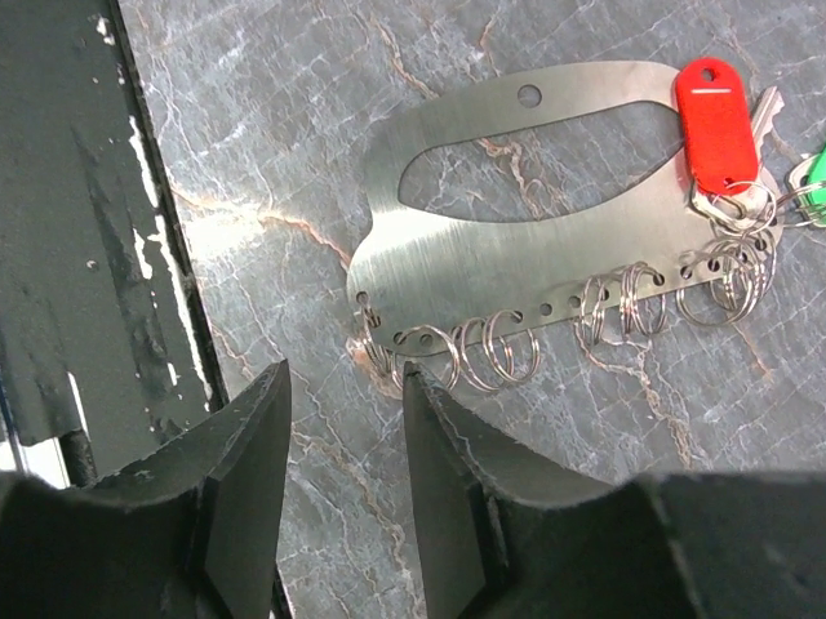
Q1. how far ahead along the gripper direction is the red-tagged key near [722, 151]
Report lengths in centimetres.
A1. Around 7.4 centimetres.

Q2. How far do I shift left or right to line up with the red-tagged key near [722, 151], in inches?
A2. 4.8 inches right.

